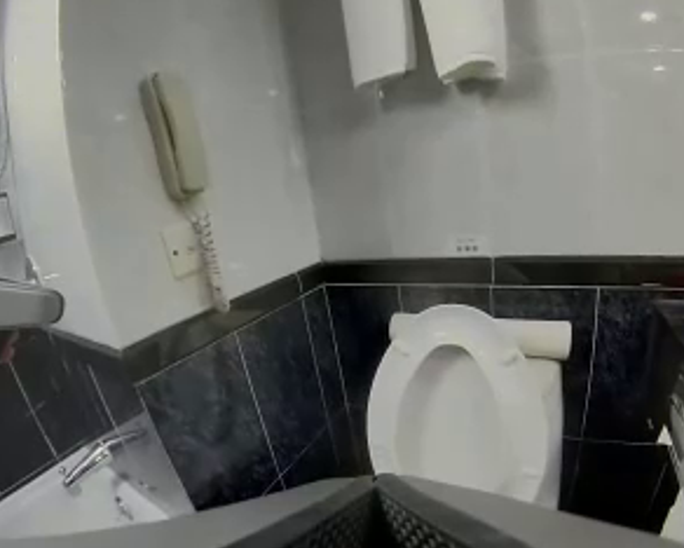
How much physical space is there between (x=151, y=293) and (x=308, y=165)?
52.9 cm

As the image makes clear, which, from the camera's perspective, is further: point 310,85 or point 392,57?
point 310,85

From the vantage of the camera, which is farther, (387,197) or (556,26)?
(387,197)

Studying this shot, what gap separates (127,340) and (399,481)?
570 mm

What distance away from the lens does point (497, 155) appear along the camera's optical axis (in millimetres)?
674

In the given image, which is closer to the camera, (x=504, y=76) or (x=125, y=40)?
(x=125, y=40)

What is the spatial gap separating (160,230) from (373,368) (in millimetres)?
673

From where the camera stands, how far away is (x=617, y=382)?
642 mm

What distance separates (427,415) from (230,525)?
0.668 metres

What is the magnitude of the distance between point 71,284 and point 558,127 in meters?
0.961

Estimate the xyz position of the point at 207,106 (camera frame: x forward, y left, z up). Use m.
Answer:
(0.662, 0.272, 0.335)

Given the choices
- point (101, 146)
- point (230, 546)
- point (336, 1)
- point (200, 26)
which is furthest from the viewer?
point (336, 1)

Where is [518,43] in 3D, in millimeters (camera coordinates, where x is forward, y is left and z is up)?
(587, -340, 466)

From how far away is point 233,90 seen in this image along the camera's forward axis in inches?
28.15

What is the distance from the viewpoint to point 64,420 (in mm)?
978

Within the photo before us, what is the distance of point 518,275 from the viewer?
713 mm

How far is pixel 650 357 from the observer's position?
23.30 inches

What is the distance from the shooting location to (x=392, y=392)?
65.7 centimetres

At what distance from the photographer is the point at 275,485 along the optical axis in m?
0.799

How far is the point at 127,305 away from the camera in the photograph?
535mm

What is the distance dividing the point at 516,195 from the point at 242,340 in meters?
0.654

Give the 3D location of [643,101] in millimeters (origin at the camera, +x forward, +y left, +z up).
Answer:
(495, -553, 334)

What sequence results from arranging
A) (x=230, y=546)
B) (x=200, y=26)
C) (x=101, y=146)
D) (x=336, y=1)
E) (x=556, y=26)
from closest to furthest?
(x=230, y=546)
(x=101, y=146)
(x=556, y=26)
(x=200, y=26)
(x=336, y=1)
